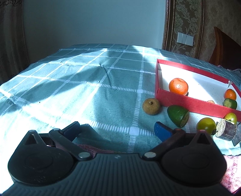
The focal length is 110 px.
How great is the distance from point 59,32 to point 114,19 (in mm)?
467

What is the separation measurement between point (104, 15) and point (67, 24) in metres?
0.30

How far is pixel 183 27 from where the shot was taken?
668 mm

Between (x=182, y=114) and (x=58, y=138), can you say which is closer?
(x=58, y=138)

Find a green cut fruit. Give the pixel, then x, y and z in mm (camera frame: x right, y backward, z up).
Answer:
[178, 115], at (91, -147, -30)

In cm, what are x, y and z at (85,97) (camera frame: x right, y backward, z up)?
(-6.1, -21.0, -0.4)

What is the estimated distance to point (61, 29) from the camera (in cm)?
72.7

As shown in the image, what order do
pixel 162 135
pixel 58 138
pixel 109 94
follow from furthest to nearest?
pixel 109 94 → pixel 162 135 → pixel 58 138

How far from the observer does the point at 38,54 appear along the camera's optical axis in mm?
813

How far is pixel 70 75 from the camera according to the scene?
0.947 feet

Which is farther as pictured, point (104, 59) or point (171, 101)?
point (104, 59)

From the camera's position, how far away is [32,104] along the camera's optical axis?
0.18 metres

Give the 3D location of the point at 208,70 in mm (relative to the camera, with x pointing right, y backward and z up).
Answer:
(448, -407, 124)

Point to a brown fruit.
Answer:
(151, 106)

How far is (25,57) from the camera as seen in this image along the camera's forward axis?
2.486 ft

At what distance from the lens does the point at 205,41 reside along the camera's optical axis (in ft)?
2.49

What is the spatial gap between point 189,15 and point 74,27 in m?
0.95

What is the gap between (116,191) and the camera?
0.115 ft

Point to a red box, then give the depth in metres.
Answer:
(180, 100), 0.173 metres

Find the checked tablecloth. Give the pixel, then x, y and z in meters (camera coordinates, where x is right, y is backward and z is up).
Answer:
(75, 84), at (-0.099, -0.250, 0.026)

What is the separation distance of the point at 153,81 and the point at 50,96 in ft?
0.80
